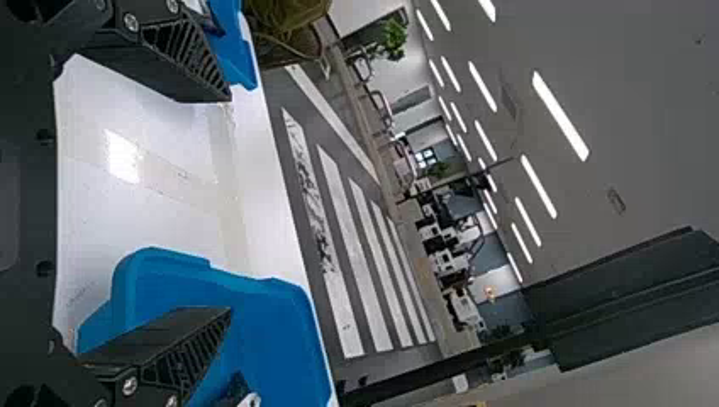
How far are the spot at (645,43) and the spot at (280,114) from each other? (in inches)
112.6 inches
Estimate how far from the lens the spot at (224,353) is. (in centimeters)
37.4 centimeters
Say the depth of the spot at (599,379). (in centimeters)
188.8 centimeters
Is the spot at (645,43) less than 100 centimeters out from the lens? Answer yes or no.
no
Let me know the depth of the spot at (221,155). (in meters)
0.530 meters
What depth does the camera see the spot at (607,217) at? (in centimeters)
431.5 centimeters
